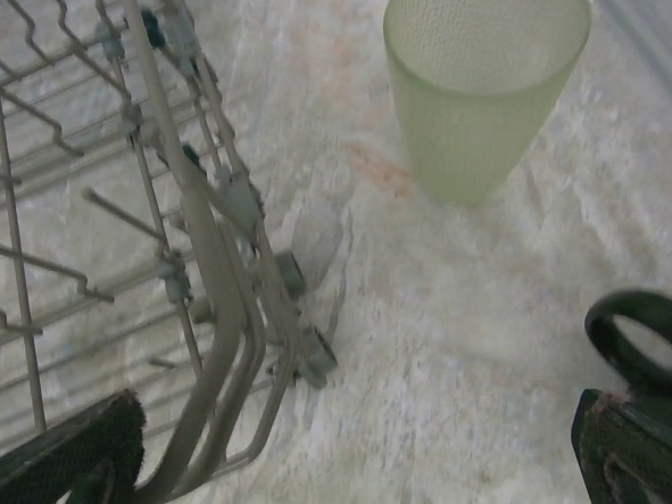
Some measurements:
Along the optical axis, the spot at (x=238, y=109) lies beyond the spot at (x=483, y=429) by 0.095 meters.
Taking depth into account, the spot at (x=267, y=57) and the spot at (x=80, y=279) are 0.204 meters apart.
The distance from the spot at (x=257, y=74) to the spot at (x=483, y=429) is 0.279 meters.
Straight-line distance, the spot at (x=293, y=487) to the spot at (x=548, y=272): 0.181 meters.
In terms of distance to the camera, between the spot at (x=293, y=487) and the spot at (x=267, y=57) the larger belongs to the spot at (x=267, y=57).
